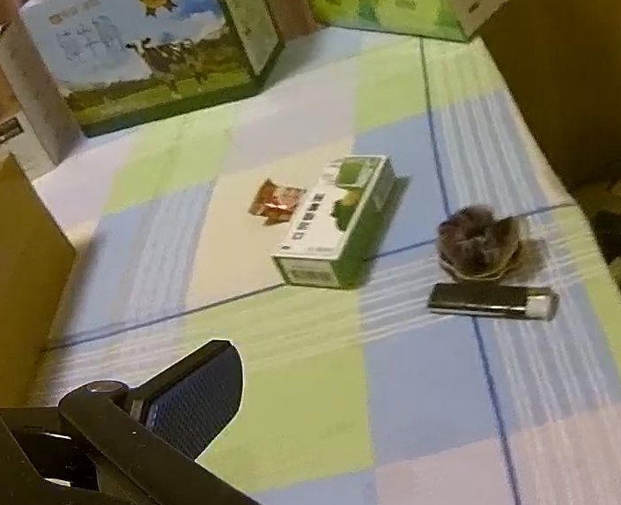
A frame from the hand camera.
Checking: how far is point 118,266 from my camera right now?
The camera depth at point 118,266 is 62 centimetres.
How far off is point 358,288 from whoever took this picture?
Point 358,288 appears at a camera distance of 48 centimetres.
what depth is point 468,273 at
The depth of point 468,273 is 42 centimetres.
